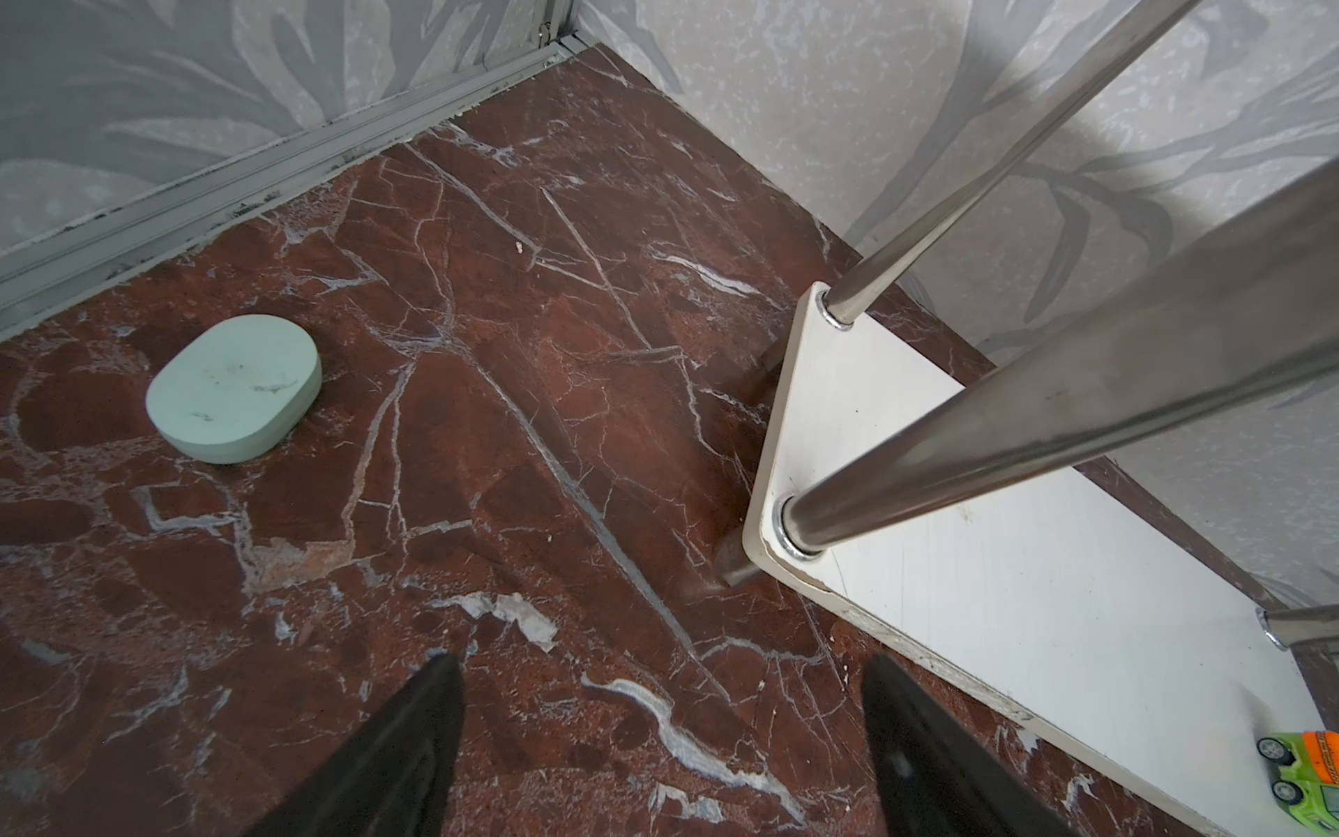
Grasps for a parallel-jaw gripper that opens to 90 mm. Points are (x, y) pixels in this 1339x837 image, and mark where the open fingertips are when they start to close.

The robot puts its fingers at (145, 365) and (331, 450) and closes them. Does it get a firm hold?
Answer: Yes

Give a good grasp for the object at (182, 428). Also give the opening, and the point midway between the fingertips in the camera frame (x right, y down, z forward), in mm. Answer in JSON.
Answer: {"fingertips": [[116, 438], [362, 386]], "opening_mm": 80, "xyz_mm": [-174, -3, 198]}

